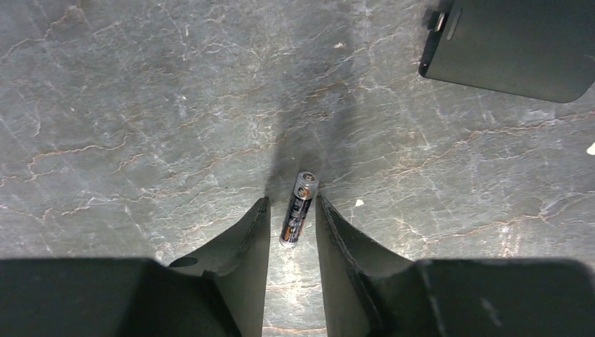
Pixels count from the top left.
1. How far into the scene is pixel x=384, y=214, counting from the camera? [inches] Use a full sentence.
The camera sees pixel x=384, y=214 at a depth of 5.9 inches.
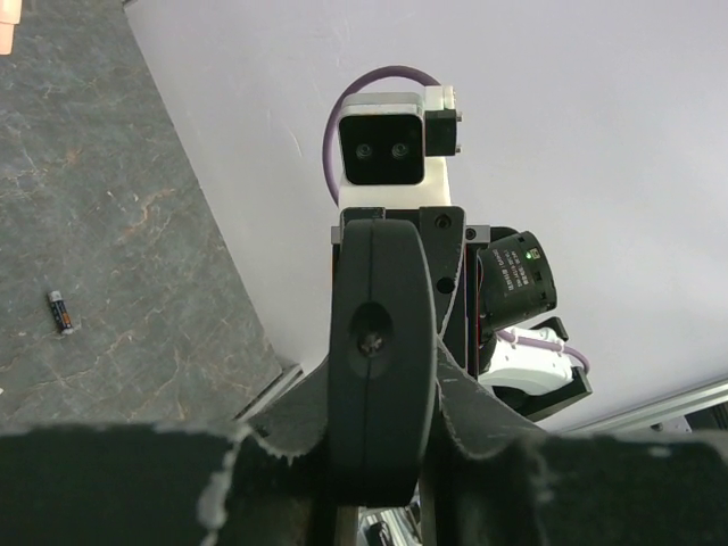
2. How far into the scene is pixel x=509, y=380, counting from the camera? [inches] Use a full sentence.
The camera sees pixel x=509, y=380 at a depth of 18.7 inches.
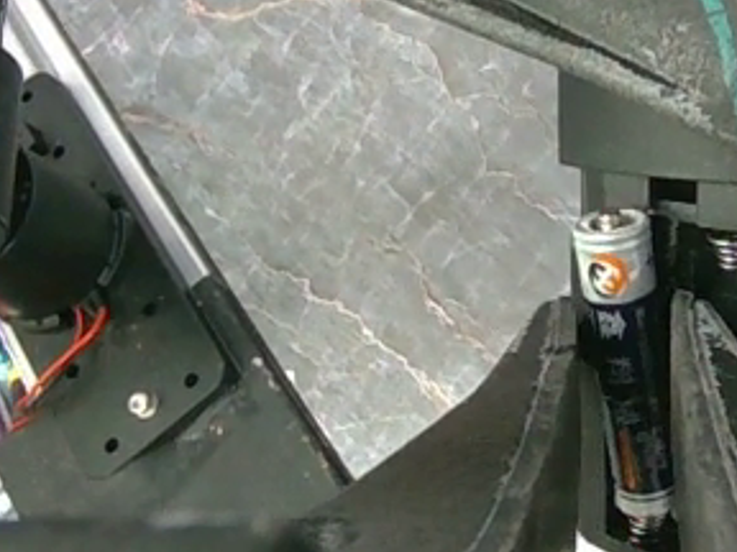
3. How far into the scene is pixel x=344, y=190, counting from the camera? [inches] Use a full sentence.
The camera sees pixel x=344, y=190 at a depth of 19.1 inches.
